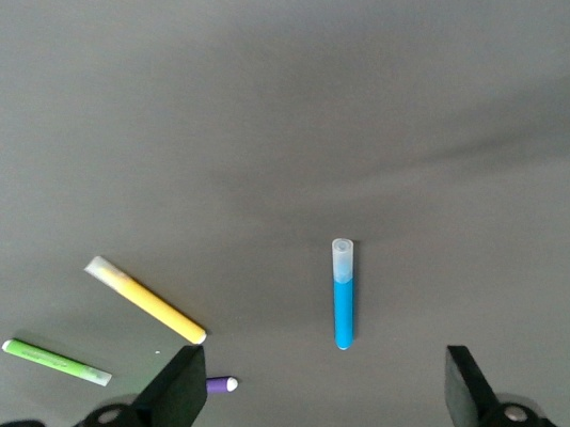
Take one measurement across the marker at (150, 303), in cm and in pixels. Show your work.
True span ~ 13.0 cm
Endpoints: (90, 262), (204, 339)
Span in pixels = sqrt((204 - 90)**2 + (339 - 262)**2) = 138 px
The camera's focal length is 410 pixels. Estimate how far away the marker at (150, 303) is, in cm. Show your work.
Depth = focal length * true span / span in pixels = 410 * 13.0 / 138 = 38.6 cm
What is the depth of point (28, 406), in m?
0.666
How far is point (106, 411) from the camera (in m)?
0.107
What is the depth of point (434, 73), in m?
0.216
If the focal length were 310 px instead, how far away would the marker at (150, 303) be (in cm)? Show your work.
Depth = focal length * true span / span in pixels = 310 * 13.0 / 138 = 29.2 cm
